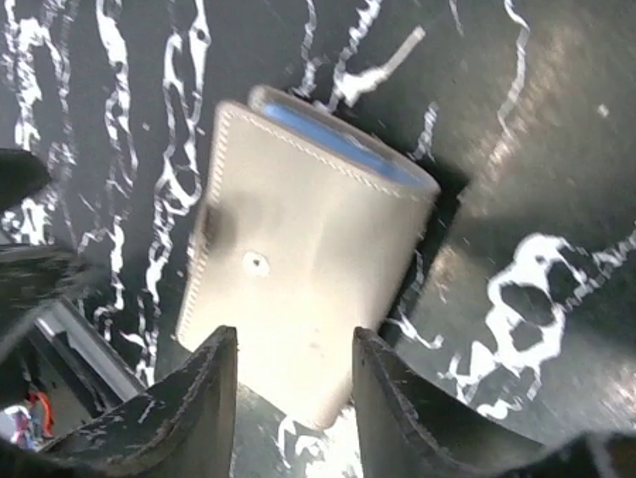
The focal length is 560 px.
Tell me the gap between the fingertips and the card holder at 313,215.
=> About 4.5cm.
